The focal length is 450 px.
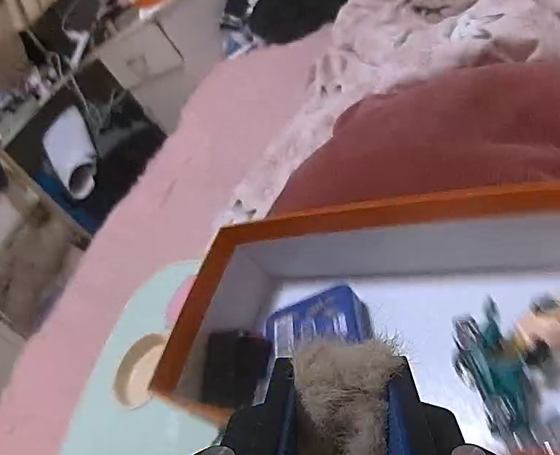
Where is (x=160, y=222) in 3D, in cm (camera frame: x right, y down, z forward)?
(-24.2, -1.2, 88.0)

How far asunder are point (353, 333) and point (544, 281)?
11.3 centimetres

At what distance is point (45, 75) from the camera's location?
1.672 meters

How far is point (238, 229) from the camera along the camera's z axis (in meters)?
0.294

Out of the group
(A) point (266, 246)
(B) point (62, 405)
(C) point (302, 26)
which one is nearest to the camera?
(A) point (266, 246)

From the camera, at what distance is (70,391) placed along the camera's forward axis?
694 mm

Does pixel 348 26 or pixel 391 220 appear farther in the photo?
pixel 348 26

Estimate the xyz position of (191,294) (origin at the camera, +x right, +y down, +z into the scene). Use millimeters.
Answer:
(-57, 42, 278)

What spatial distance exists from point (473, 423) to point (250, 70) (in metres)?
1.130

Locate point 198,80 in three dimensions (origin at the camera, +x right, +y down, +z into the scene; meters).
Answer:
(-0.273, -0.478, 1.386)

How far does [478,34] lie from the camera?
410 millimetres

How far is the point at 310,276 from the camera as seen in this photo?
0.997ft

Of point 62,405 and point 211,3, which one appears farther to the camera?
point 211,3

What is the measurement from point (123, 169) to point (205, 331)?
58.01 inches

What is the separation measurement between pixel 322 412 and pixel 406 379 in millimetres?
23

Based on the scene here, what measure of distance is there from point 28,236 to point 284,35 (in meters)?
1.328

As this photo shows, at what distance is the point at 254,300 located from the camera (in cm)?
30.9

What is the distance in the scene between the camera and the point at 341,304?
26.7cm

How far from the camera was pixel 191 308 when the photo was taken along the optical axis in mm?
276

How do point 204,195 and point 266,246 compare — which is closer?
point 266,246

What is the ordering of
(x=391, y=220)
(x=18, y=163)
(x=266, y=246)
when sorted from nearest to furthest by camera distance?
(x=391, y=220) → (x=266, y=246) → (x=18, y=163)

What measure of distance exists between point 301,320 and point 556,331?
156 mm

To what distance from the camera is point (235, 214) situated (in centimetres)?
70.9
